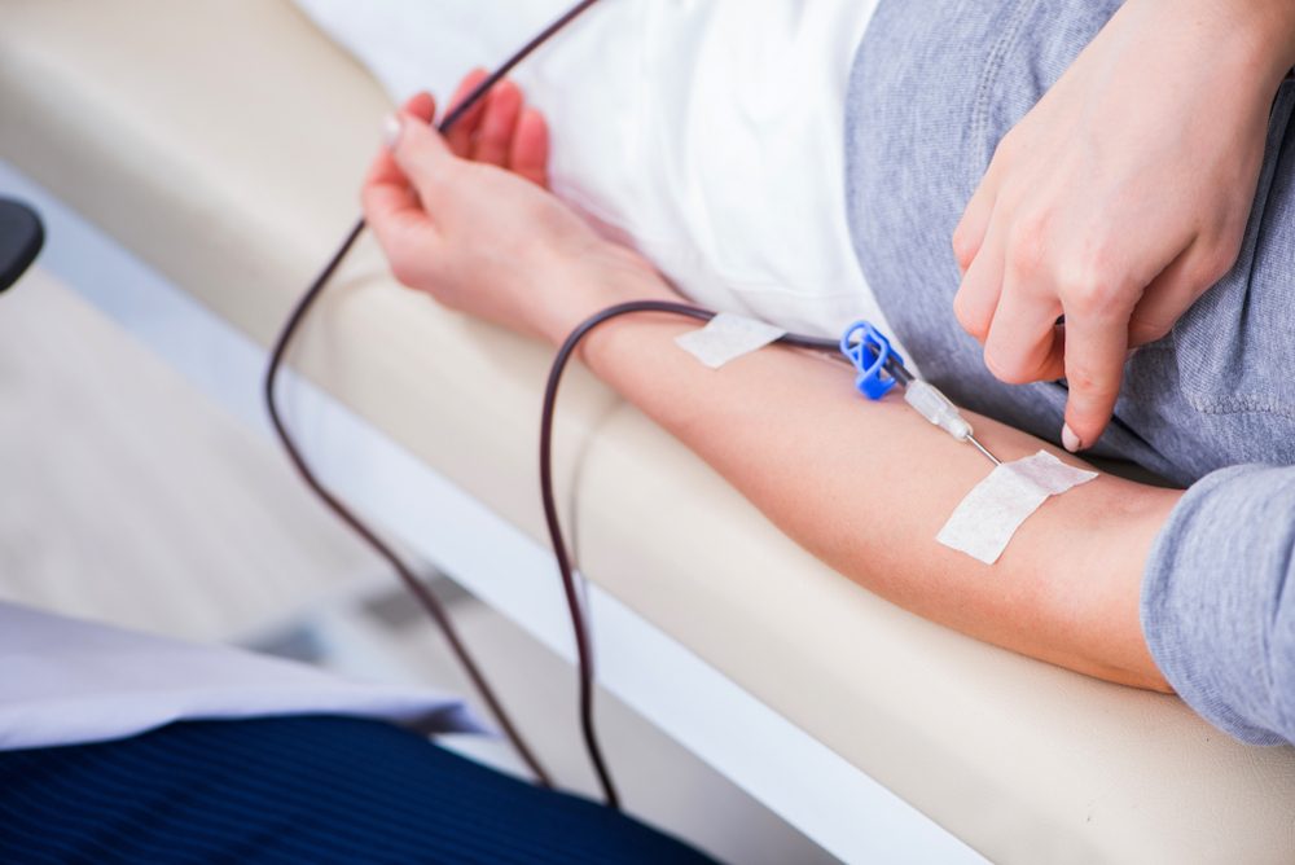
How long is the iv catheter in reality? Round it. Tell me briefly.
0.07 m or so.
Estimate how far from the lens the white medical tape near (x=1008, y=504) is. Round it. Tell me briefly.
I'd say 0.67 m.
Distance of the iv catheter from the lens? Round it. Tell me briefly.
It's roughly 0.72 m from the lens.
